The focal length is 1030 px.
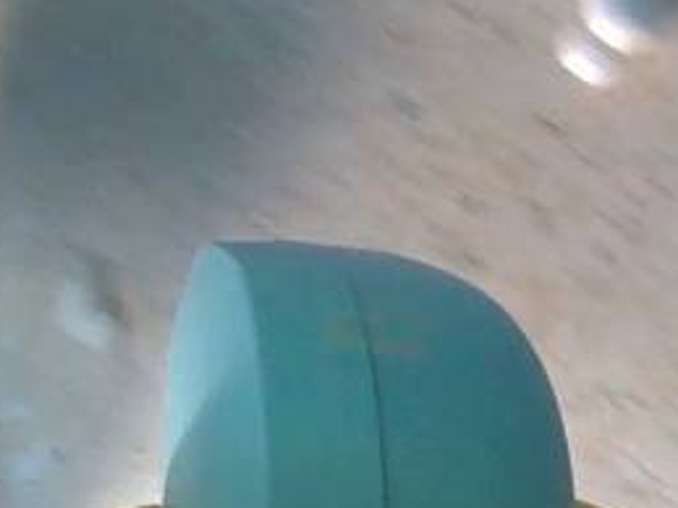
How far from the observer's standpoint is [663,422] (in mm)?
193

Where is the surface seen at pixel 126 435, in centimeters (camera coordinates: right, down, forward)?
(-6.7, 5.7, 33.0)

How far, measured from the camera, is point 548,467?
0.078 metres

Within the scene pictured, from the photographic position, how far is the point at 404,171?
0.235 metres

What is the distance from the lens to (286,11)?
25.9 centimetres

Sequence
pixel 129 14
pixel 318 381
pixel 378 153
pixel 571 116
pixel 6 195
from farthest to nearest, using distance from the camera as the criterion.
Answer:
pixel 6 195, pixel 129 14, pixel 378 153, pixel 571 116, pixel 318 381

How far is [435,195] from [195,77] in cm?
9.5

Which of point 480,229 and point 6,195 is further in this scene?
point 6,195

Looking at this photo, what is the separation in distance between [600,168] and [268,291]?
131mm

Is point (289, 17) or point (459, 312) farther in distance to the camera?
point (289, 17)

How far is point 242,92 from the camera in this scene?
27.5cm

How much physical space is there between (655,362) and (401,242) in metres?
0.068

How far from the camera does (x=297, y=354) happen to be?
0.076 m

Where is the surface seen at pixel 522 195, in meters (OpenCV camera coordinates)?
(0.038, -0.012, 0.212)

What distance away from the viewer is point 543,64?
205 mm

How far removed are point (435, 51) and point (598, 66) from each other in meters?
0.046

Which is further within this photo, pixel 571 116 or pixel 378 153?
pixel 378 153

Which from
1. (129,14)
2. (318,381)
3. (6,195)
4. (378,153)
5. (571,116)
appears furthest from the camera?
(6,195)

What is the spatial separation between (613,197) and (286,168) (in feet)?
0.313

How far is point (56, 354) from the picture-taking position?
359mm

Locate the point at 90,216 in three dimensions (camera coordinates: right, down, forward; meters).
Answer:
(-0.081, -0.013, 0.336)

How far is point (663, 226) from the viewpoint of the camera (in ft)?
0.620

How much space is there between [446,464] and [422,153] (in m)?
0.162
